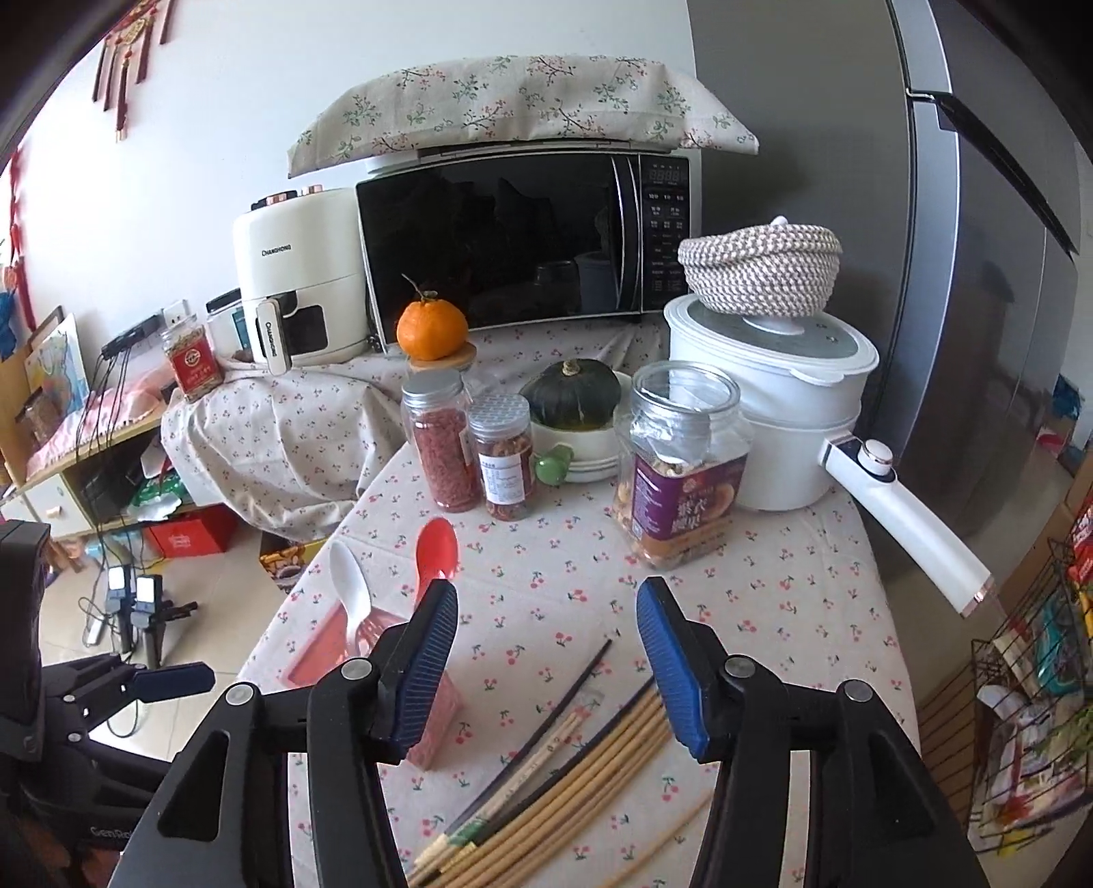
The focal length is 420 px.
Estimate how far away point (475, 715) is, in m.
0.288
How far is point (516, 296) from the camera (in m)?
0.567
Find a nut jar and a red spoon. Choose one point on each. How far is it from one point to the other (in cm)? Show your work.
Nut jar: pixel (684, 433), depth ≈ 30.7 cm
Red spoon: pixel (438, 547), depth ≈ 21.4 cm
Difference in the image plane ≈ 17.6 cm
Depth difference = 30.7 - 21.4 = 9.3 cm
Total distance = √(difference in the image plane² + depth difference²) = √(17.6² + 9.3²) = 19.9 cm
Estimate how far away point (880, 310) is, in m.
0.397
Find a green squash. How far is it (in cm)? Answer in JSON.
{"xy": [578, 393], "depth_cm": 45.6}
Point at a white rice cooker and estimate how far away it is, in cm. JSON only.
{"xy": [803, 371], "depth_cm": 30.3}
